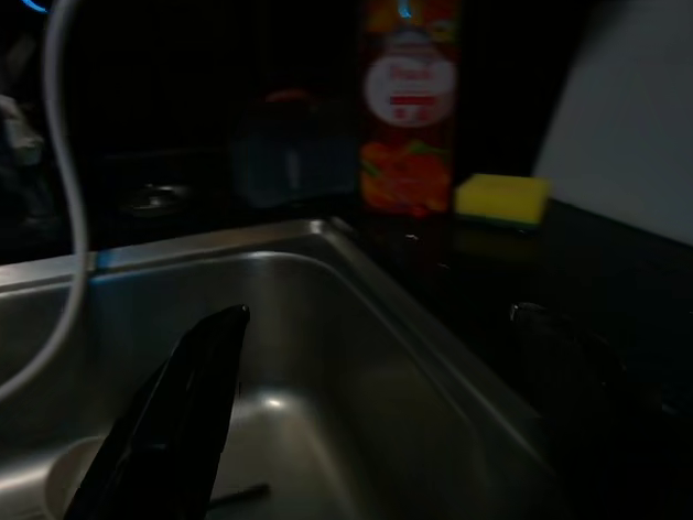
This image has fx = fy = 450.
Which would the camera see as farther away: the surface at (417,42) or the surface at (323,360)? the surface at (323,360)
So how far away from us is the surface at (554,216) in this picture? 422 millimetres
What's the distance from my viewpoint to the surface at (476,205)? 399 millimetres
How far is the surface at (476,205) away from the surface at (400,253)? 95 millimetres
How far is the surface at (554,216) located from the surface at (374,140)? 186 millimetres
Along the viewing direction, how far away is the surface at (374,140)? 402 millimetres
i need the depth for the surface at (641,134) 393 millimetres
